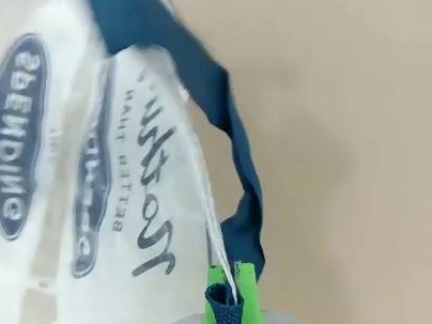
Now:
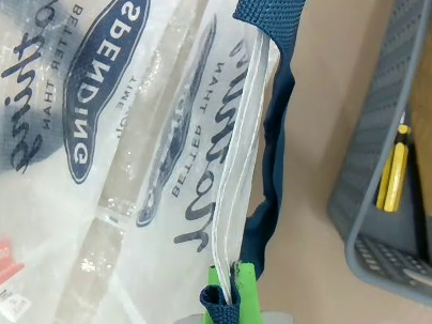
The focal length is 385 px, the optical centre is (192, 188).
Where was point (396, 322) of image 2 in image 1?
[374, 314]
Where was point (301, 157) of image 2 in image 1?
[254, 156]
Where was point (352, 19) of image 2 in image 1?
[296, 11]
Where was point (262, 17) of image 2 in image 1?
moved
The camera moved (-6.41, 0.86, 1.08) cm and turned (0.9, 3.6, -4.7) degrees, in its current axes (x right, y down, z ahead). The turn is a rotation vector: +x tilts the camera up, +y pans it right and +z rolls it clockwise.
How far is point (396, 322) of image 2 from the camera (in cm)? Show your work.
In image 1: (374, 314)
Lens distortion: too large to triangulate
Depth ≈ 36.6 cm
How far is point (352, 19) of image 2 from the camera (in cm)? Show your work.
In image 1: (296, 11)
Lens distortion: too large to triangulate
Depth ≈ 32.5 cm
